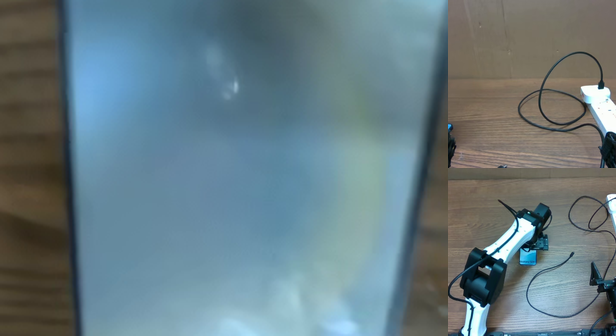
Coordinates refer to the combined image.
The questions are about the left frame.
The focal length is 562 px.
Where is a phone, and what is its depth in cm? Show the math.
Position in the image: (247, 217)
Edges: (69, 222), (416, 222)
Apparent size = 416 - 69 = 347 px
Actual size ≈ 7.5 cm
Depth = focal length × actual size / apparent size = 562 × 7.5 / 347 = 12.1 cm
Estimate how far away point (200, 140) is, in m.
0.114
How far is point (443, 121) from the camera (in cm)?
11.9
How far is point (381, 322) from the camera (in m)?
0.128
